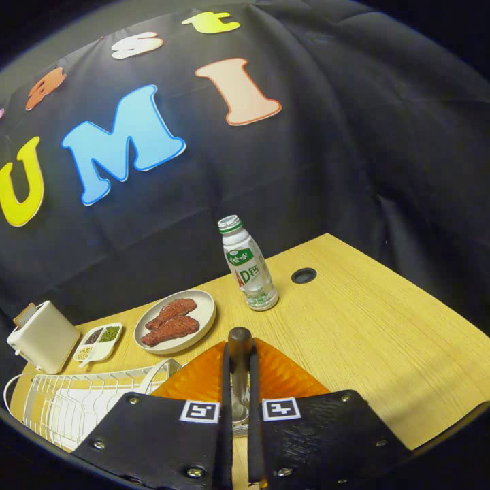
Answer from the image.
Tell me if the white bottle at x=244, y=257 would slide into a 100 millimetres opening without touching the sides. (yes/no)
Yes.
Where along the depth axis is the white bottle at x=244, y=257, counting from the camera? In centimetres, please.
Approximately 33.7 centimetres.
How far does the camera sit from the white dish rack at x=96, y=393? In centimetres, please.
Approximately 27.0 centimetres.
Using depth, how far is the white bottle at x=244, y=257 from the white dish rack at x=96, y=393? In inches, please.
Approximately 16.4 inches.
